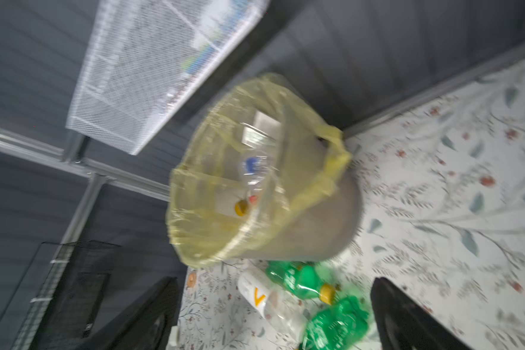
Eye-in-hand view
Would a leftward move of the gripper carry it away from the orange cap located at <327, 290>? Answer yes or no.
Yes.
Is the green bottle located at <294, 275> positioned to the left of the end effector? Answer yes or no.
No.
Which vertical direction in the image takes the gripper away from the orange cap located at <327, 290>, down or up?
Up.
